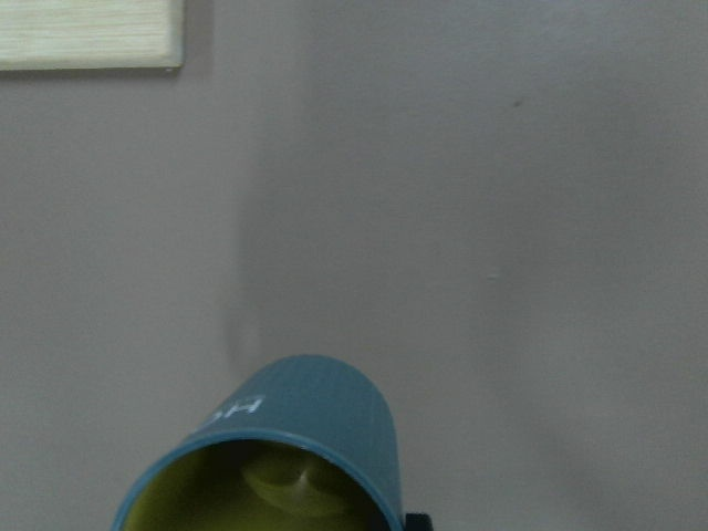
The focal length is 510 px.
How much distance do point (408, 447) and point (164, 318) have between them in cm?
17.4

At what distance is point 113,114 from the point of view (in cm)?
32.9

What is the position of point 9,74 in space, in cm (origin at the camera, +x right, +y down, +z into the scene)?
(-23.5, -12.8, 34.5)

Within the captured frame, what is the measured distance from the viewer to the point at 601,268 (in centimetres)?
27.1

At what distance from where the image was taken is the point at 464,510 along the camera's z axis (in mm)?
296

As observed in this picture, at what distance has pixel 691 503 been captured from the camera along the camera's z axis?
26.9 cm

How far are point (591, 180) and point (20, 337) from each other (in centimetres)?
38.1

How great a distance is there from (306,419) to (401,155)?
0.185 meters

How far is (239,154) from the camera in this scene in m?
0.312

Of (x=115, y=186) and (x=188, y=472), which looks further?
(x=115, y=186)

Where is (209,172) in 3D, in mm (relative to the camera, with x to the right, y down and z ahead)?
(-90, -57, 317)

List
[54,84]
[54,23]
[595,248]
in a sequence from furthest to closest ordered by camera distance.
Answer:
[54,84] > [54,23] > [595,248]

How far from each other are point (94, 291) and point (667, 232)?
0.345 metres

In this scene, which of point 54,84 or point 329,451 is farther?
point 54,84

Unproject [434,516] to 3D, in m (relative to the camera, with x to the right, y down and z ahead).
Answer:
(0.046, 0.148, 0.300)

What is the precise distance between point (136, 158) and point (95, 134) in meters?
0.034

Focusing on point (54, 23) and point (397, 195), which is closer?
point (397, 195)

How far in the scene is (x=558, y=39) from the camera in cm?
26.9

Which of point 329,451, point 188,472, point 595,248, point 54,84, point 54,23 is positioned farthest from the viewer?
point 54,84

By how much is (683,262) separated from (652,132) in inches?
2.72

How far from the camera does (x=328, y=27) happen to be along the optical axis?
29.5cm

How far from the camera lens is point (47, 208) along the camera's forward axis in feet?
1.130

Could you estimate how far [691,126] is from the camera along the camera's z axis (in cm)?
25.8
